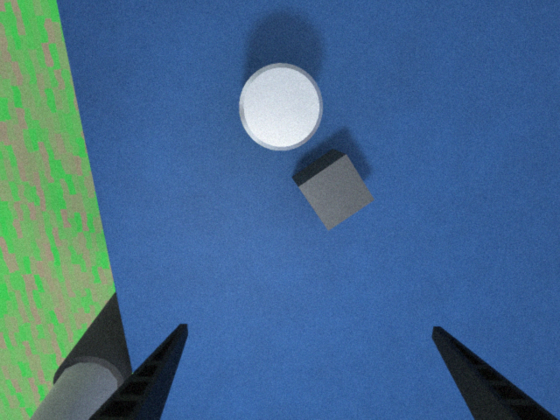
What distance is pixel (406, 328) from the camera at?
Approximately 505 mm.

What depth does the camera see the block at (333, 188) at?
Approximately 376 mm.

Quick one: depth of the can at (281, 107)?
Approximately 302 mm.

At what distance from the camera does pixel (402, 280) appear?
Approximately 484 mm.

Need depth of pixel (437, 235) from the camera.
Approximately 471 mm.

